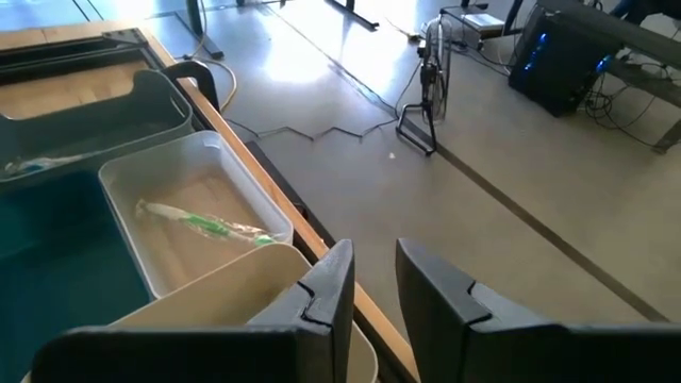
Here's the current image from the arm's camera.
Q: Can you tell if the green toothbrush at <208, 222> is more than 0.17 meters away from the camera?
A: yep
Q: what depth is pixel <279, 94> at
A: Approximately 2.13 meters.
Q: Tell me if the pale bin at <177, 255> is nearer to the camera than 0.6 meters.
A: yep
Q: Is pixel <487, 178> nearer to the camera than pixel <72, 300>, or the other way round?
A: The closer one is pixel <72, 300>.
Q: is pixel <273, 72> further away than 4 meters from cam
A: nope
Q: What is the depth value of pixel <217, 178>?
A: Estimated at 0.43 meters.
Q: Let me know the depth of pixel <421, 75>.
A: The camera is 1.78 meters from pixel <421, 75>.
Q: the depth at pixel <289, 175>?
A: Depth: 1.68 meters.
